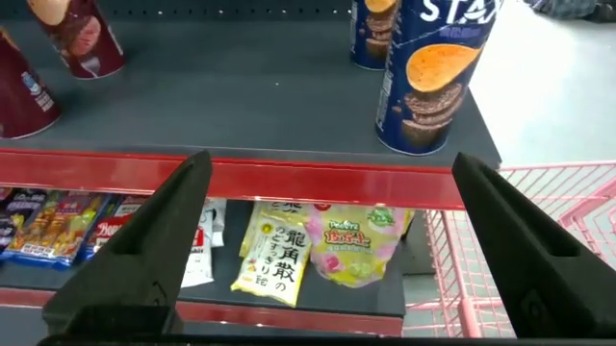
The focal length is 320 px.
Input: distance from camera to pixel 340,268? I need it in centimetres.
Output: about 59.9 cm
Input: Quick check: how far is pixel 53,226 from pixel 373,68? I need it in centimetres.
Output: about 76.2 cm
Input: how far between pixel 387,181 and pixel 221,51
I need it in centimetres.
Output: about 29.5 cm
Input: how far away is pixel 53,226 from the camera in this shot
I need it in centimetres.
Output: about 70.4 cm
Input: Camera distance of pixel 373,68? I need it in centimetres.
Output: about 37.6 cm
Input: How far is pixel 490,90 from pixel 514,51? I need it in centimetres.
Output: about 57.3 cm
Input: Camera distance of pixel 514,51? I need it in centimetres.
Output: about 233.2 cm
